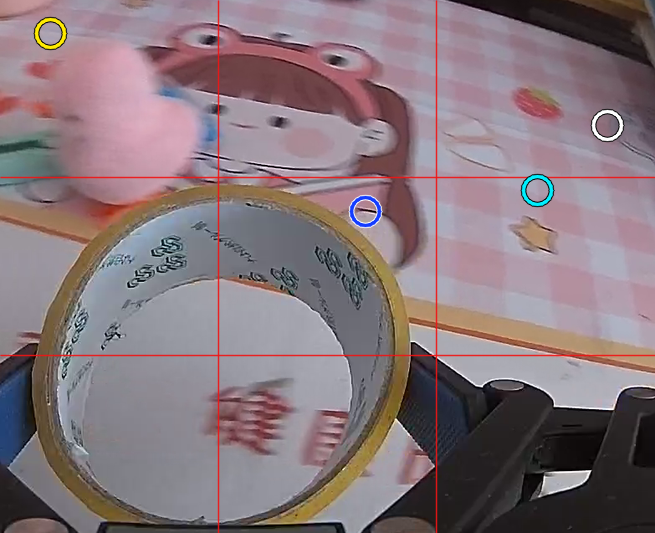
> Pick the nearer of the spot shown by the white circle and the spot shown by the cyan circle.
The spot shown by the cyan circle
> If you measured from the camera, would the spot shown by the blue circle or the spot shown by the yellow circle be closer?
The spot shown by the blue circle
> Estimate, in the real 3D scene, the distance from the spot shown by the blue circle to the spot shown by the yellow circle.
251 mm
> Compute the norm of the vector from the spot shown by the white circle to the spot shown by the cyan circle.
117 mm
